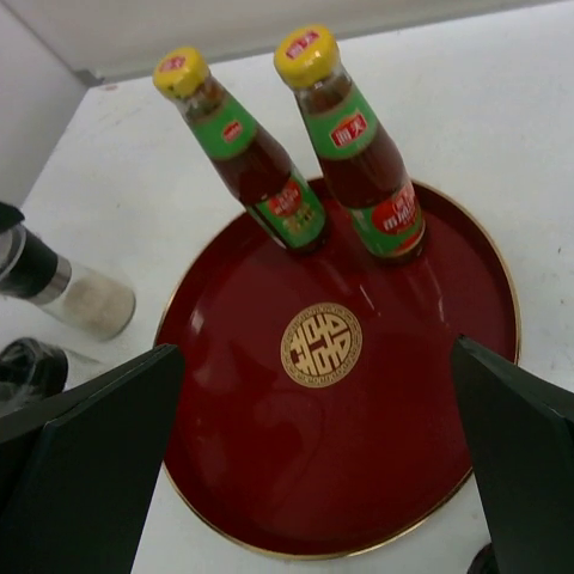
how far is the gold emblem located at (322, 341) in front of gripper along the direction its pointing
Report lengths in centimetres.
13.1
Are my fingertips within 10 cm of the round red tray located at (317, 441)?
no
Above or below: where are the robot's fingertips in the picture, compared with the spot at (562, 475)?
above
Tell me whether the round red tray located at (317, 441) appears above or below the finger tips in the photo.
below
